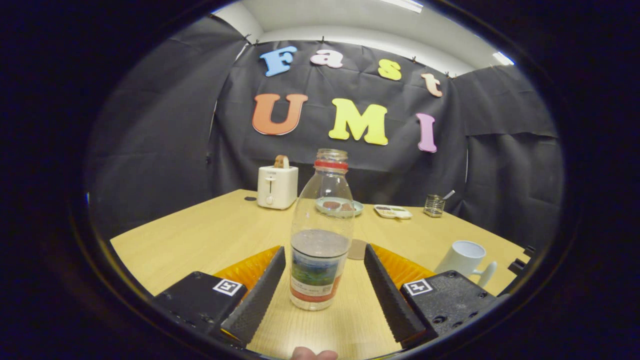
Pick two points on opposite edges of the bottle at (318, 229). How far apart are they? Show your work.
Actual size ≈ 5.8 cm
Endpoints: (292, 226), (352, 233)
Apparent size = sqrt((352 - 292)^2 + (233 - 226)^2) = 60 px
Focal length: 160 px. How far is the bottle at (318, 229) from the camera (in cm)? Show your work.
Depth = focal length * actual size / apparent size = 160 * 5.8 / 60 = 15.5 cm
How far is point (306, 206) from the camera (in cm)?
14.8
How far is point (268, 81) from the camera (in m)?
0.769
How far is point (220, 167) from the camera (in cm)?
80.0
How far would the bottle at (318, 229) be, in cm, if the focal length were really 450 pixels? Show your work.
Depth = focal length * actual size / apparent size = 450 * 5.8 / 60 = 43.5 cm
